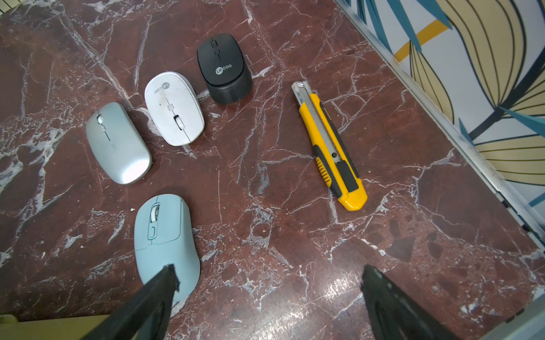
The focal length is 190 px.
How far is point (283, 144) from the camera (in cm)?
24.2
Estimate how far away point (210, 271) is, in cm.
22.2
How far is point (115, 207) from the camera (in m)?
0.246
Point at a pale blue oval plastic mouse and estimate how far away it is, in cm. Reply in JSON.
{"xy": [163, 234], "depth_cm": 20.0}
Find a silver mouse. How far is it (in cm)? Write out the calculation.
Location: (122, 153)
Opposite edges: (96, 111), (137, 179)
Span in pixels = sqrt((137 - 96)^2 + (179 - 111)^2) = 79 px
Actual span ≈ 10.4 cm
Depth = focal length * actual span / span in pixels = 190 * 10.4 / 79 = 25.0 cm
